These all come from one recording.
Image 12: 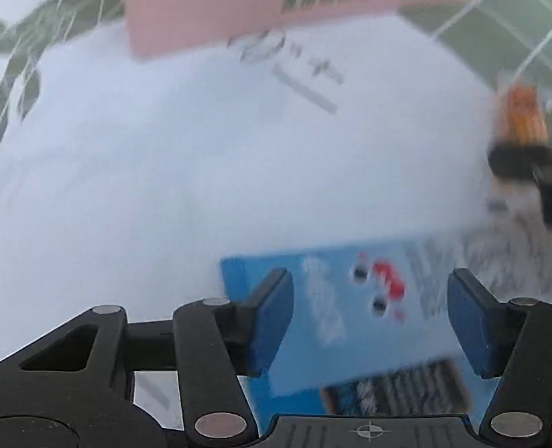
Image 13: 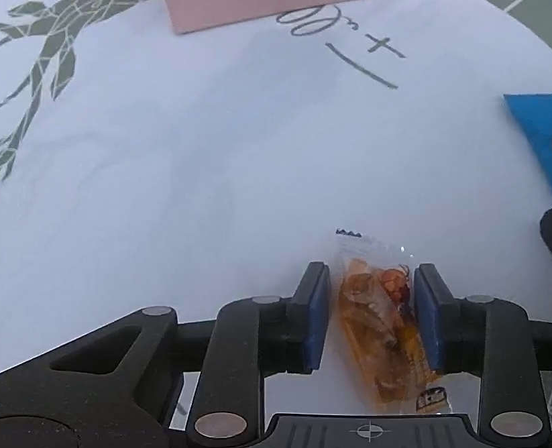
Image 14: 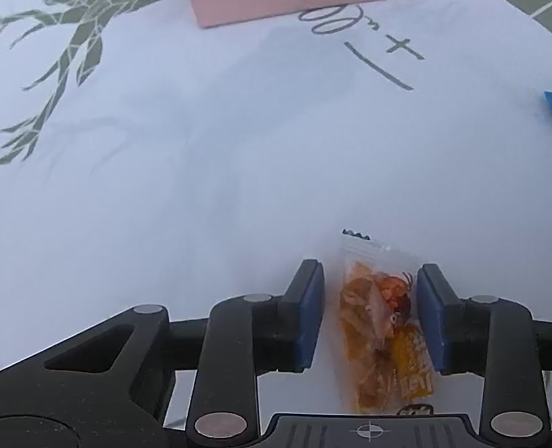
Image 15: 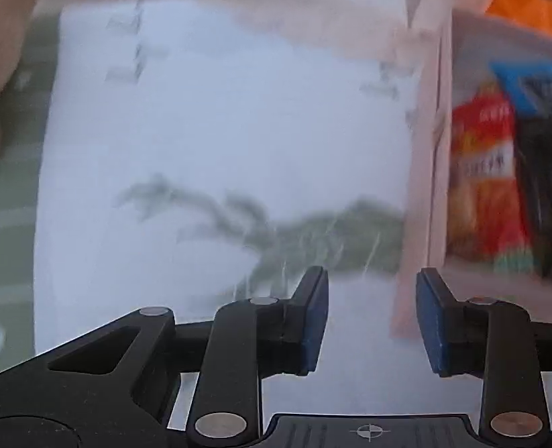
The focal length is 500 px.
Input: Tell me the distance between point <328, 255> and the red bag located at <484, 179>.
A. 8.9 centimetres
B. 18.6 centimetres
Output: A
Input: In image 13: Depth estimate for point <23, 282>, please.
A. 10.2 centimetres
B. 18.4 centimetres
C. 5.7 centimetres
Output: B
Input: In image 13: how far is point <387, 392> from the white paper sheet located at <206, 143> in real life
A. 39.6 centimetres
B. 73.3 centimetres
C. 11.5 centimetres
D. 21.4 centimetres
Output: C
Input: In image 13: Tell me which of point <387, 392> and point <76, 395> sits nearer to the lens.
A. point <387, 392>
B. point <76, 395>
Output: B
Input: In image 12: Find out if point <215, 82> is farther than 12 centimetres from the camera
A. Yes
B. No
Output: A
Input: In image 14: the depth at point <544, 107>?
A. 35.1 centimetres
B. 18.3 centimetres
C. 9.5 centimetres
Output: B
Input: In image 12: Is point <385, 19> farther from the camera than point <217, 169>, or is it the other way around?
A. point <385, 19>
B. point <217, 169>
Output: A
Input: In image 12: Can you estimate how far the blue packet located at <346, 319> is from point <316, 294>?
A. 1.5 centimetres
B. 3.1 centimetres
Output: A
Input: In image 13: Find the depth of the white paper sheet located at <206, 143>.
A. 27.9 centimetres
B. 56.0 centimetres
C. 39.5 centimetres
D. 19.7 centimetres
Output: D
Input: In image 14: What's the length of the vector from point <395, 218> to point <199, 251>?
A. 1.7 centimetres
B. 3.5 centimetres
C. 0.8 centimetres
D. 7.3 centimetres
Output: D
